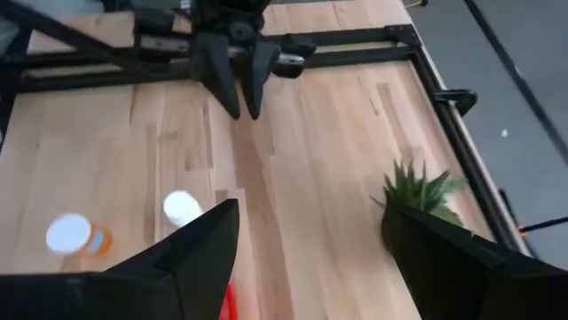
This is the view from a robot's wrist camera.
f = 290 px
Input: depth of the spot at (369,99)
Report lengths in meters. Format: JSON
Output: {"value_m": 0.537}
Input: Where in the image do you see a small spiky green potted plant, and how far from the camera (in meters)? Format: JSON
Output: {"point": [422, 190], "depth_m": 0.346}
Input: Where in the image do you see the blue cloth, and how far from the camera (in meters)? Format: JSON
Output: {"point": null, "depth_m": null}
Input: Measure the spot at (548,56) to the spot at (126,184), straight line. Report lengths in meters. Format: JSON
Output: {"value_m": 2.558}
